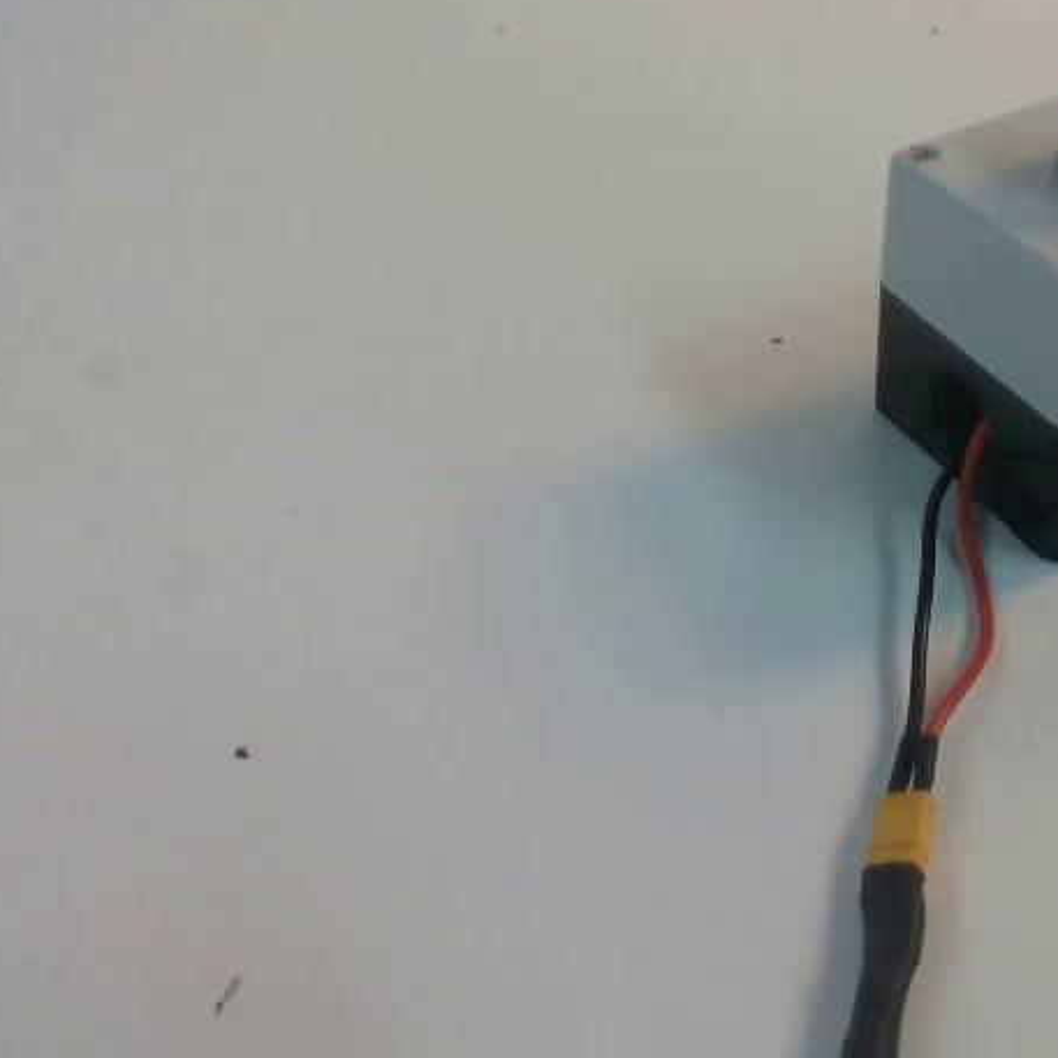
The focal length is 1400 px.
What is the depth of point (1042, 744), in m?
0.266
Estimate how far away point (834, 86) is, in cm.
46.9
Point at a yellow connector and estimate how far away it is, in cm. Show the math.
Position in the image: (906, 813)
Opposite edges: (876, 826), (934, 830)
Apparent size = sqrt((934 - 876)^2 + (830 - 826)^2) = 58 px
Real size: about 1.0 cm
Depth = focal length * real size / apparent size = 1400 * 1.0 / 58 = 24.1 cm
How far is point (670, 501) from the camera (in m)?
0.327
